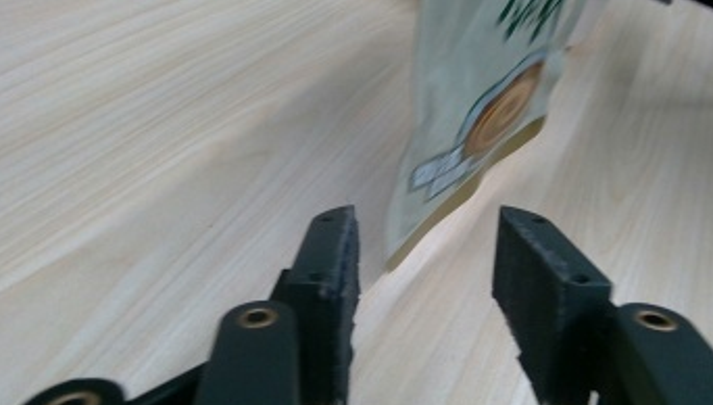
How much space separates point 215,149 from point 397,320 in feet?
0.401

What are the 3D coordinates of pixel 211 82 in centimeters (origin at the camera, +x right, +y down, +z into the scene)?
(-8.0, -6.7, 26.0)

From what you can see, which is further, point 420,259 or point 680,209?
point 680,209

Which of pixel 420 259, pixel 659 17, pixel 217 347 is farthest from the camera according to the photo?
pixel 659 17

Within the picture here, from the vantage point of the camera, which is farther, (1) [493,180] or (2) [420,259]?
(1) [493,180]

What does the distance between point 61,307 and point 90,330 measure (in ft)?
0.049

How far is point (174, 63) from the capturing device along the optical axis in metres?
0.265

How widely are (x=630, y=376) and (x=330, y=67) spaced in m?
0.255

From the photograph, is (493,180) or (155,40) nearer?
(493,180)

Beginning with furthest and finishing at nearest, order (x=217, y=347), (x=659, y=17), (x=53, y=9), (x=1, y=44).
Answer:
1. (x=659, y=17)
2. (x=53, y=9)
3. (x=1, y=44)
4. (x=217, y=347)

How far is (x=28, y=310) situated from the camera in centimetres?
16.9

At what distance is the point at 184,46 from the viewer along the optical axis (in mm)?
275

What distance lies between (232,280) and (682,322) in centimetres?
15.8

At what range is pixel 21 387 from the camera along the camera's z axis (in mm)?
153

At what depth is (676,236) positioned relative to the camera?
9.33 inches

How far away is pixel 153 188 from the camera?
0.209m

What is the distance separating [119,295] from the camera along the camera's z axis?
17.7 centimetres

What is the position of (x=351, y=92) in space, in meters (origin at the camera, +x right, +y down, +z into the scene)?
(-0.003, -0.065, 0.272)

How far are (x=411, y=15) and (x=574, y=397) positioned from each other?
31.5 centimetres

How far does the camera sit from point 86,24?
0.901ft

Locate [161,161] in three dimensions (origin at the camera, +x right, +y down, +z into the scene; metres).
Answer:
(-0.091, -0.019, 0.219)

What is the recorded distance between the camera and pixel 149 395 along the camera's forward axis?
66mm

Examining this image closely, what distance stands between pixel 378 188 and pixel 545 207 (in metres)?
0.091
